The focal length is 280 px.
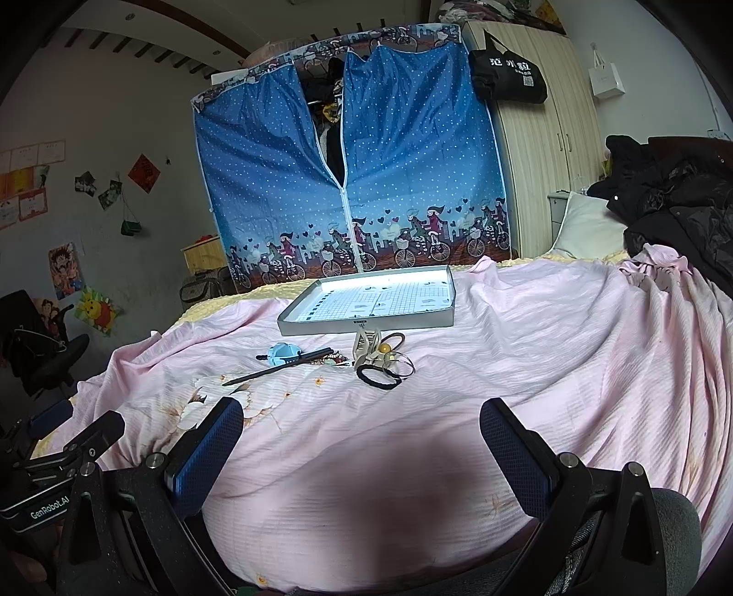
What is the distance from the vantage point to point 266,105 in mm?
1055

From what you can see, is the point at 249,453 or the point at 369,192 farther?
the point at 369,192

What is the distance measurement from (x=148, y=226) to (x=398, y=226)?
2.246 m

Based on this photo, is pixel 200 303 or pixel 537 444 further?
pixel 200 303

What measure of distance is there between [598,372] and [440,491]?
201 millimetres

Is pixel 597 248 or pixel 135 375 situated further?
pixel 597 248

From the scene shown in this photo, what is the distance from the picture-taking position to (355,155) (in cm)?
116.3

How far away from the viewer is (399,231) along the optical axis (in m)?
1.244

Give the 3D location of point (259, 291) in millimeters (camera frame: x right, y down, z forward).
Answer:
(-314, -86, 817)

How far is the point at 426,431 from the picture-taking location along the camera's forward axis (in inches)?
9.93

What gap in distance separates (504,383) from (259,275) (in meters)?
1.412

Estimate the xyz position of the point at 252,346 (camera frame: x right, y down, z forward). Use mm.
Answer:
(-214, 52, 520)

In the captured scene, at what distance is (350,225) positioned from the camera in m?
1.268

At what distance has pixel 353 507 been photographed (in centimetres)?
19.2

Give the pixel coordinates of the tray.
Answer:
[366,316]

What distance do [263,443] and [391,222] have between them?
3.765 ft

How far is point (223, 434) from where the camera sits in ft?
0.281

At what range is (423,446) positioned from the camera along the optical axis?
0.238 metres

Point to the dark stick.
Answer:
(279, 367)
